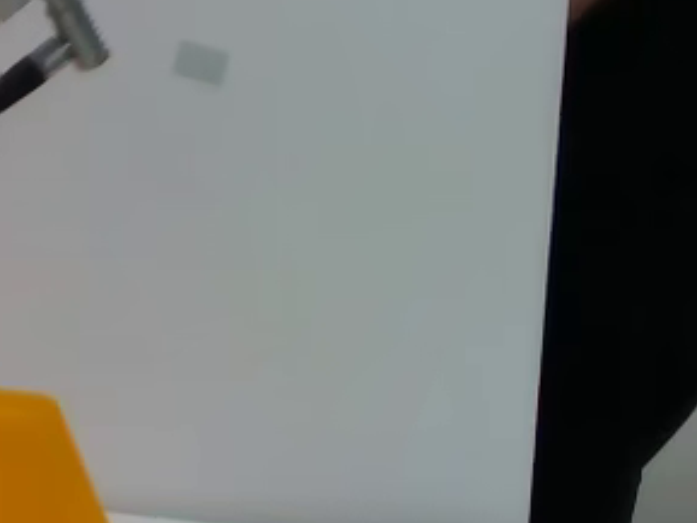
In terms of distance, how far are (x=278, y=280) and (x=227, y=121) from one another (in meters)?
0.095

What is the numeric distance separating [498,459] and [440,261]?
0.115 m

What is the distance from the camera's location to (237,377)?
844 millimetres

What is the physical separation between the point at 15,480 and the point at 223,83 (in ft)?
1.145

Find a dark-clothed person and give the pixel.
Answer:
[671, 174]

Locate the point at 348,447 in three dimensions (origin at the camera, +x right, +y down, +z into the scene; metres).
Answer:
(0.000, 0.106, 0.837)

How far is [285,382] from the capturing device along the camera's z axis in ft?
2.755

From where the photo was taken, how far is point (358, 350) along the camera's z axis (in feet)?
2.729

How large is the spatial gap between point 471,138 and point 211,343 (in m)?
0.190

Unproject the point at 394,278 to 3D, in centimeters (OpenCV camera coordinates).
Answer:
(2.6, 1.0, 82.5)

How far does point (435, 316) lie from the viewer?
2.701ft

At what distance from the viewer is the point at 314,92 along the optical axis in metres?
0.824

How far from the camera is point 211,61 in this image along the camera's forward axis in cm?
83.2

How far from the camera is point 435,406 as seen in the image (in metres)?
0.827

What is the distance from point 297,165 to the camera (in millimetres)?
829
